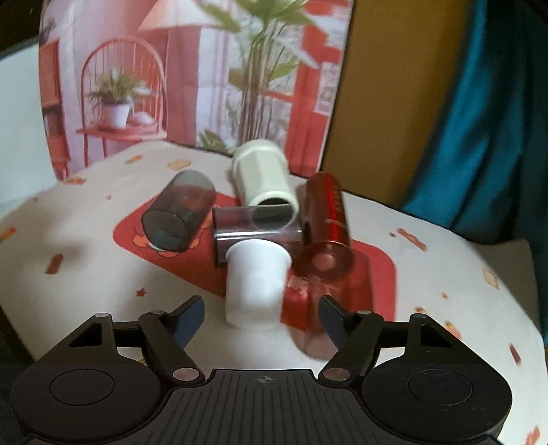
[request] Which is farther away in this picture, point (372, 317) or point (318, 27)?
[reply] point (318, 27)
[request] Where along the depth axis is point (205, 203), counting from the camera, in millimeters? Just the number.
[reply] 305
[request] Measure how far point (206, 331) and point (202, 160) are from each other. (in millimeters) Just the number.
[reply] 381
[request] From where this photo was taken, how far away is point (107, 62), in millimeters? Just the number.
[reply] 579
[request] Find the depth of point (306, 218). (in millimeters) Just the number.
[reply] 309
[request] I'm wondering how far point (107, 62) is from point (306, 218). (in millimeters) Just the number.
[reply] 841
[request] Going by depth from the camera, is point (202, 160) the nearer one relative to point (206, 331)? Return a boolean.
[reply] False
[request] What's the straight distance from point (205, 203) over to point (318, 27), in millimeters? Just the number.
[reply] 538
